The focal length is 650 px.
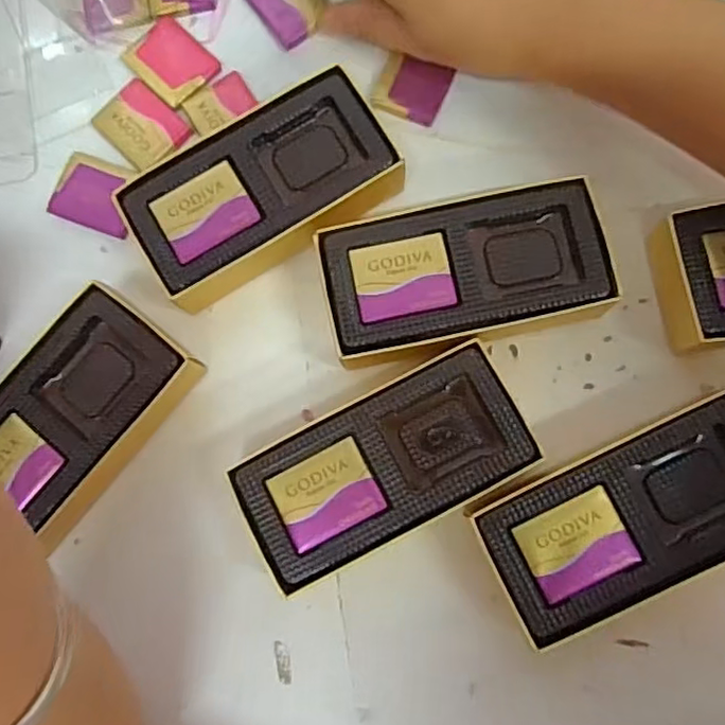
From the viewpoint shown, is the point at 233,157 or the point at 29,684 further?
the point at 233,157

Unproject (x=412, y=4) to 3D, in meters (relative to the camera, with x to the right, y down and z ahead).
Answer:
(0.021, -0.148, 0.270)

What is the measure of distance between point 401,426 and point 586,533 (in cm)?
8.1

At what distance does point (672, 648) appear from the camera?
0.266 metres

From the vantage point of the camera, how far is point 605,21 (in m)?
0.244

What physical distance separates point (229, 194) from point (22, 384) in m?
0.116

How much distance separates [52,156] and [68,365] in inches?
4.48

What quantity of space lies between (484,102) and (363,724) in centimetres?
28.0

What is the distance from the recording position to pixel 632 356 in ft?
0.933

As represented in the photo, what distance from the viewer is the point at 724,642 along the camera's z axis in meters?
0.264

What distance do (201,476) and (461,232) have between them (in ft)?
0.498

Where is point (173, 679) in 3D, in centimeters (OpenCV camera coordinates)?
(-8.0, 13.4, 27.6)

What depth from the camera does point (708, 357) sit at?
0.285 m

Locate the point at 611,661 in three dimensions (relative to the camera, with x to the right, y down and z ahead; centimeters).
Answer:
(10.1, 12.2, 26.6)

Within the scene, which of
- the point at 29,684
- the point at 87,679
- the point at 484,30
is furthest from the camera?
the point at 484,30

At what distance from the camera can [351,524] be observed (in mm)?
253

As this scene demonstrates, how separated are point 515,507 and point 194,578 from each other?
0.139m

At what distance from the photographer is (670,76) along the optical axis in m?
0.241

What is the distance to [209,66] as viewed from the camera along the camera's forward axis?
0.315 meters

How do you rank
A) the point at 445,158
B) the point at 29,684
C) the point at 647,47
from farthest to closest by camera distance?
the point at 445,158 > the point at 647,47 > the point at 29,684

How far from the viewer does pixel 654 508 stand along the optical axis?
252mm

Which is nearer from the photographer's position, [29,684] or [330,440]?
[29,684]
